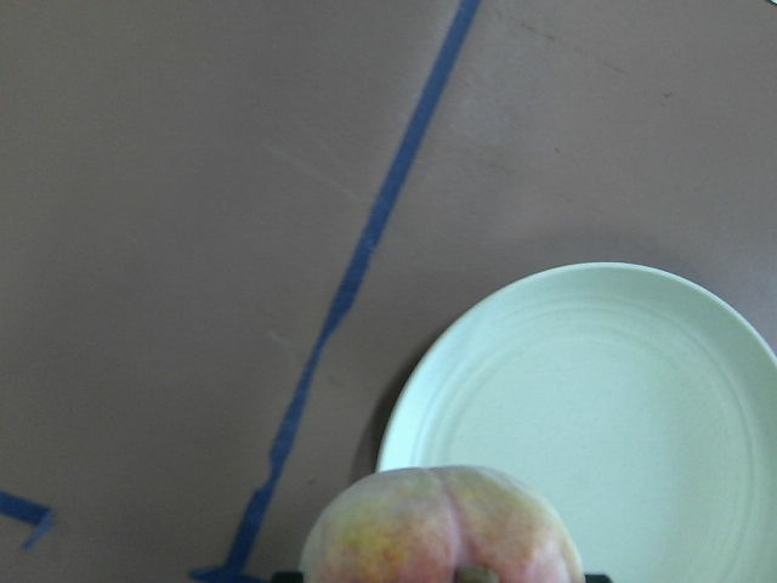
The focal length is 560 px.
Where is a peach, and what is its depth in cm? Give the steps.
Pixel: (442, 528)
Edge pixels: (315, 524), (562, 524)
Apparent size = 562 − 315 = 247 px
True size ≈ 6.3 cm
Distance from the camera = focal length × true size ÷ apparent size = 560 × 6.3 ÷ 247 = 14.3 cm
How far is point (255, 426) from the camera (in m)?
0.26
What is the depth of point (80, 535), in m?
0.25
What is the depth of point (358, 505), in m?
0.14
